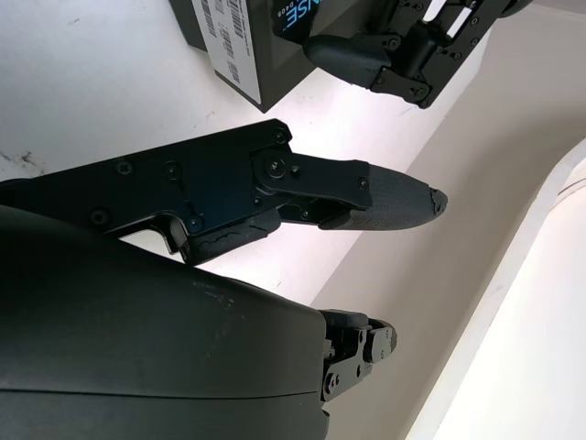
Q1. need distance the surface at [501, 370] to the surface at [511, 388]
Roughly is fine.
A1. 3 centimeters

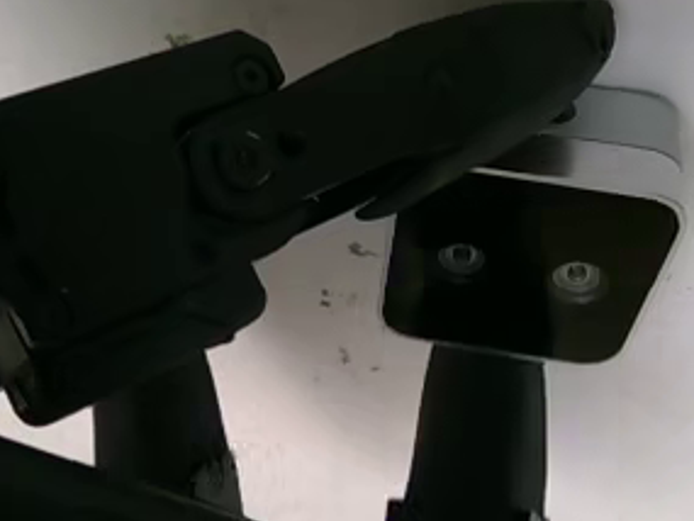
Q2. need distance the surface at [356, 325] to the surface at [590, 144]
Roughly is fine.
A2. 9 centimeters

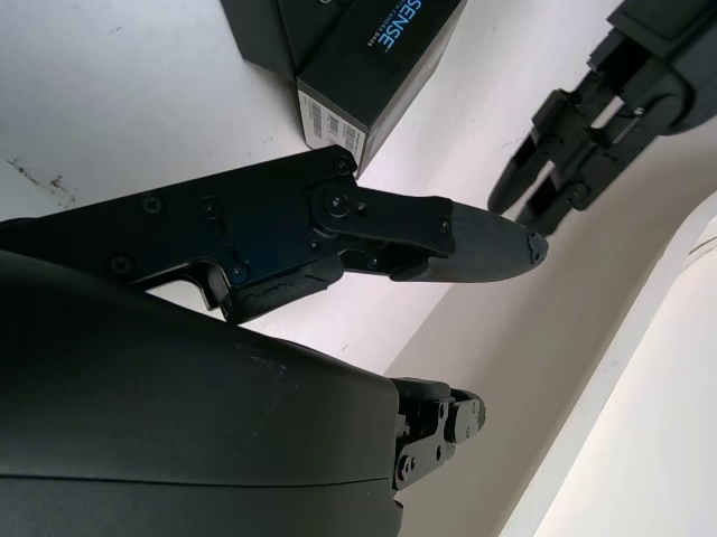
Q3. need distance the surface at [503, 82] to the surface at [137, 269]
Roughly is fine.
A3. 49 centimeters

